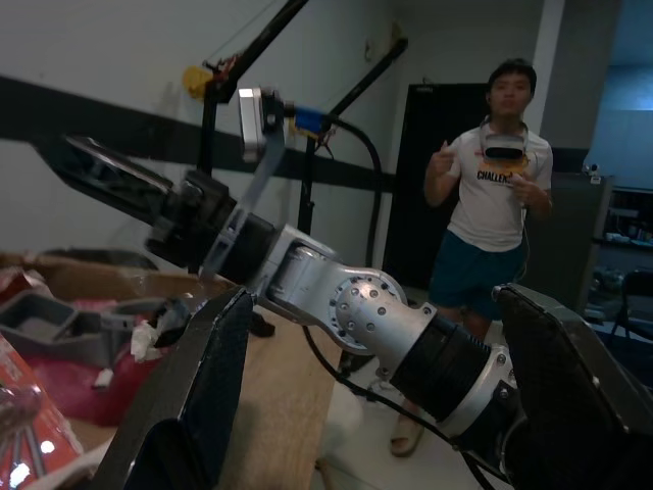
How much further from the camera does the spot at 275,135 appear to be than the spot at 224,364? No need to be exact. 159 mm
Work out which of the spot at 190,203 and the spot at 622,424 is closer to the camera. the spot at 622,424
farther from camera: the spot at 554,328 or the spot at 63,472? the spot at 63,472
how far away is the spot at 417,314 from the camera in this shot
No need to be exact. 263 mm
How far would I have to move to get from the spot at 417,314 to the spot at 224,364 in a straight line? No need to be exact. 198 mm
